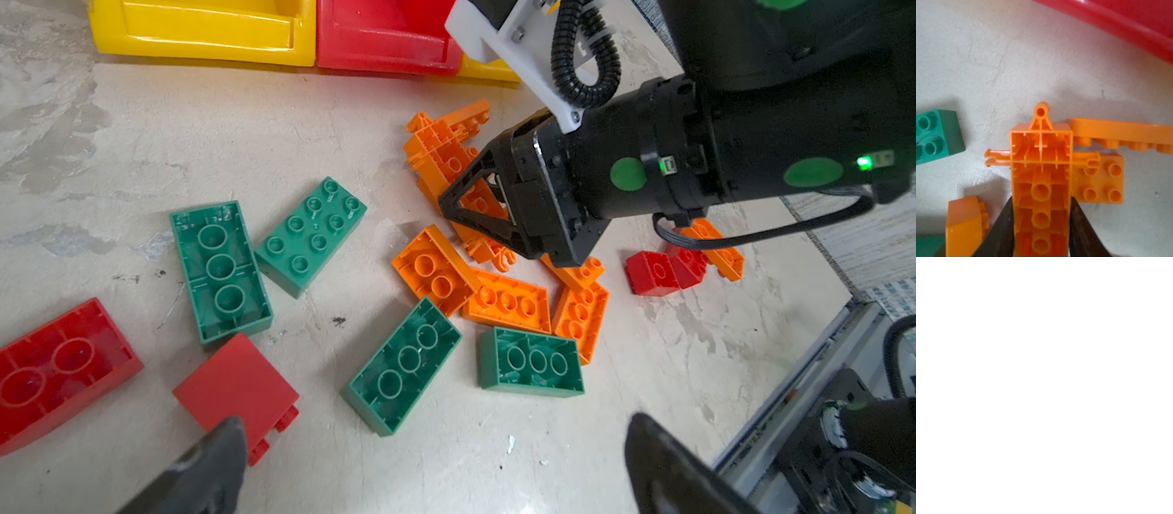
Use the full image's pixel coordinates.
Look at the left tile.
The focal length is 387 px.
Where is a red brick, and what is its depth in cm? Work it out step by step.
Pixel: (235, 384)
Edges: (205, 362), (270, 432)
Apparent size = √((270 − 205)² + (432 − 362)²) = 96 px
Real size ≈ 3.8 cm
Depth = focal length × real size / apparent size = 387 × 3.8 / 96 = 15.3 cm
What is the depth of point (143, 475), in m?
0.162
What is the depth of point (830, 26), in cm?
10.7
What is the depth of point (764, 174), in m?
0.145
